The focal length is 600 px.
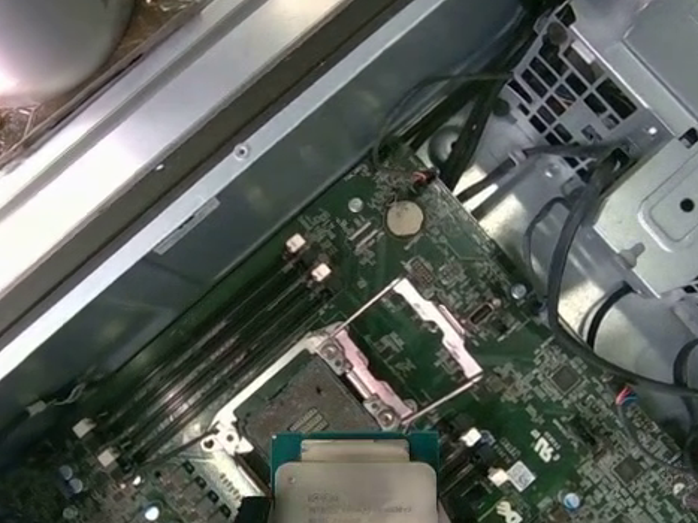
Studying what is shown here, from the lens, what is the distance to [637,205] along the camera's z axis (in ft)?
0.824

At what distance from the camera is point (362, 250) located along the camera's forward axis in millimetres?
329

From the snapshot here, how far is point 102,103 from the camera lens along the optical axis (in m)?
0.360

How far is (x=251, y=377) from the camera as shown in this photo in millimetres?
317

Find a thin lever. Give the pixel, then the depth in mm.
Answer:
(447,396), 317 mm

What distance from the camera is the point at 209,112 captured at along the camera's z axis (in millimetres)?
361

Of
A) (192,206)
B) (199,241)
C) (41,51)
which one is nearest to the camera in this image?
(192,206)

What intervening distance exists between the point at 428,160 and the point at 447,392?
134 mm

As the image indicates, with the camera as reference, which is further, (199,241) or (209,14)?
(209,14)

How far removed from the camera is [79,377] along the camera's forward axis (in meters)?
0.298

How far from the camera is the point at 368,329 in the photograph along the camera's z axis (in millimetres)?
323

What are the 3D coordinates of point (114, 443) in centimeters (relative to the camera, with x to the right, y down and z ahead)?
(-12.3, 9.5, 30.1)

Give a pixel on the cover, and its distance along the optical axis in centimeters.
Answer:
[423,339], 32.3 centimeters

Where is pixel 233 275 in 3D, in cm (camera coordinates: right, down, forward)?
(-6.3, 0.8, 32.4)

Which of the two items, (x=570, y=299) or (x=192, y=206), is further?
(x=570, y=299)

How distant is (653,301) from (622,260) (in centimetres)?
11.1

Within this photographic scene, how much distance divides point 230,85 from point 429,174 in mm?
137

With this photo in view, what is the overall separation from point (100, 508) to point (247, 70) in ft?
0.873

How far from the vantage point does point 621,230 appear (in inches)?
9.85
